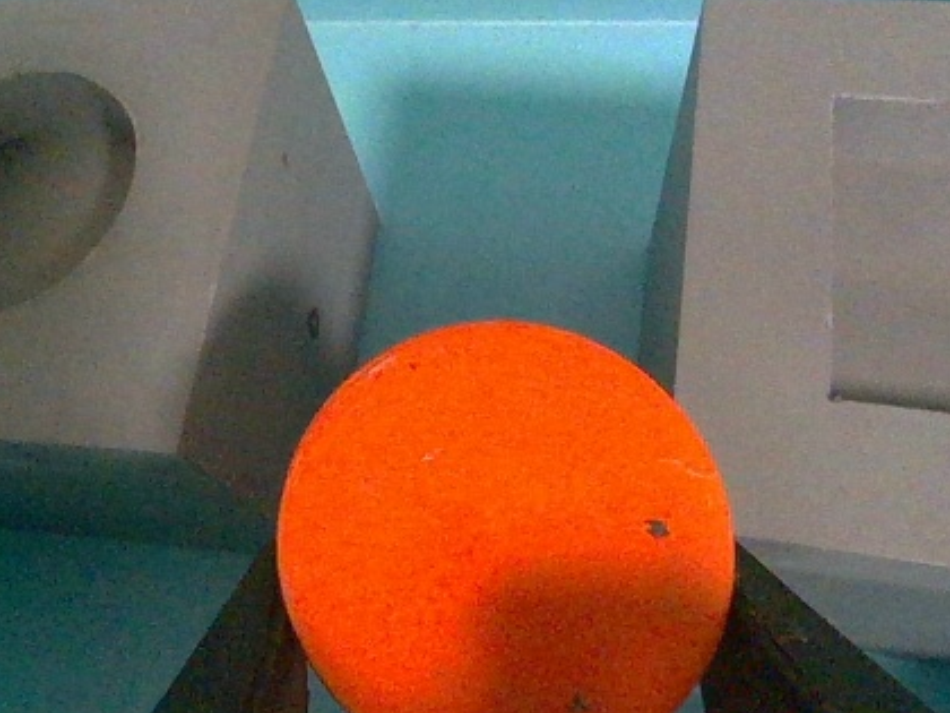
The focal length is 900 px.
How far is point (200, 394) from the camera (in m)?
0.135
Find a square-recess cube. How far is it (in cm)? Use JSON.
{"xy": [894, 379], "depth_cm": 11.9}
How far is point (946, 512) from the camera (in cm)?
10.9
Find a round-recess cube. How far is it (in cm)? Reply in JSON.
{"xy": [35, 256], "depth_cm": 15.7}
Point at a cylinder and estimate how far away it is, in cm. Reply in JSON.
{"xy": [505, 546], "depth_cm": 8.5}
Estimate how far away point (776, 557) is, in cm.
11.9
